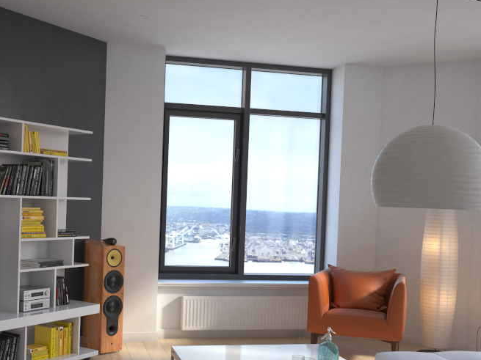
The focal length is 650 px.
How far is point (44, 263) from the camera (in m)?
5.615
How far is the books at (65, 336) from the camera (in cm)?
576.2
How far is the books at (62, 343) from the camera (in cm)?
569.3
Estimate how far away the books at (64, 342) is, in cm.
571.1
